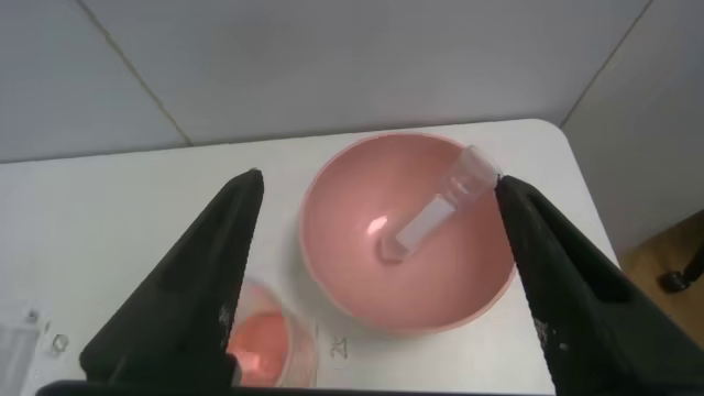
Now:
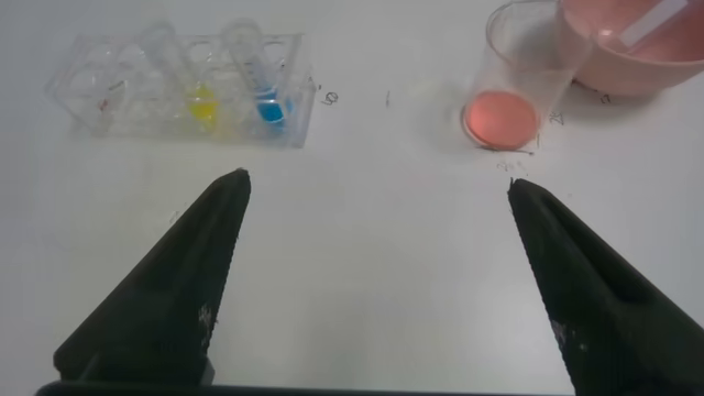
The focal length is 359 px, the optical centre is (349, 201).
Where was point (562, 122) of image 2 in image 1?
[345, 355]
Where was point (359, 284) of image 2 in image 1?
out of view
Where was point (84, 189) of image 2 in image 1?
out of view
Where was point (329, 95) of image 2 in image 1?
[58, 336]
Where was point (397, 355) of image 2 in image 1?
out of view
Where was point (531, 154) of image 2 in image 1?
out of view
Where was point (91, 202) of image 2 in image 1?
out of view
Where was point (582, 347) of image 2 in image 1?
on the gripper
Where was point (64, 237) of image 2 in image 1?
out of view
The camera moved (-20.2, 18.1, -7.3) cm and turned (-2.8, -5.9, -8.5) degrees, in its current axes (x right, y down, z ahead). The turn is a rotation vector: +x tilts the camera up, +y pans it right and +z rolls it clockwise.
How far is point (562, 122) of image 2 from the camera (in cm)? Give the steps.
In image 1: (345, 355)
Lens distortion: small
Without the rotation = (345, 355) rotated by (2.8, 5.9, 8.5) degrees = (361, 335)
Shift in y = 335 − 122 = 213 px
Pixels from centre = 335 − 201 = 134 px
Depth = (focal length × move down − pixels from centre × move ahead) ÷ shift = (359 × 18.1 − 134 × (-7.3)) ÷ 213 = (6497.9 − (-978.2)) ÷ 213 = 7476.1 ÷ 213 = 35.1 cm
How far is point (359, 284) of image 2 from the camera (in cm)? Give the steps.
In image 1: out of view, so can't triangulate
Depth ≈ 30.4 cm
